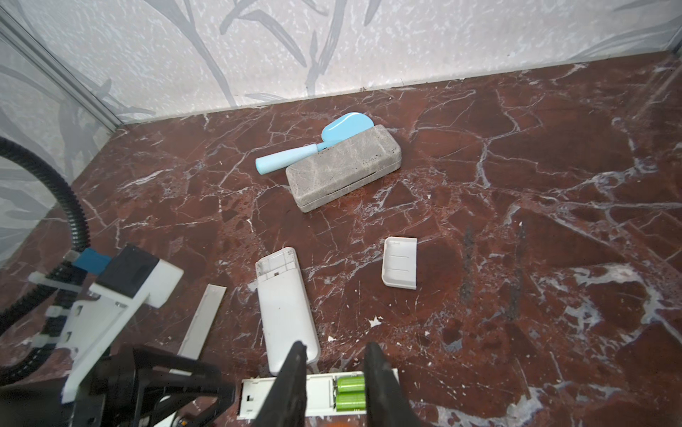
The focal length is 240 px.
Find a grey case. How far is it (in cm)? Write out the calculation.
Pixel: (363, 157)
Endpoints: (291, 192), (396, 143)
Apparent size = sqrt((396 - 291)^2 + (192 - 143)^2) = 116 px
Real size ≈ 15.9 cm
Depth = focal length * real size / apparent size = 240 * 15.9 / 116 = 32.9 cm
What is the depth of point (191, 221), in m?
0.399
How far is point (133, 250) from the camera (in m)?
0.179
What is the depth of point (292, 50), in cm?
47.6
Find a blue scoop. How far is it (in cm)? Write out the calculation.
Pixel: (351, 123)
Endpoints: (256, 168), (367, 116)
Apparent size = sqrt((367 - 256)^2 + (168 - 116)^2) = 123 px
Real size ≈ 20.0 cm
Depth = focal length * real size / apparent size = 240 * 20.0 / 123 = 39.0 cm
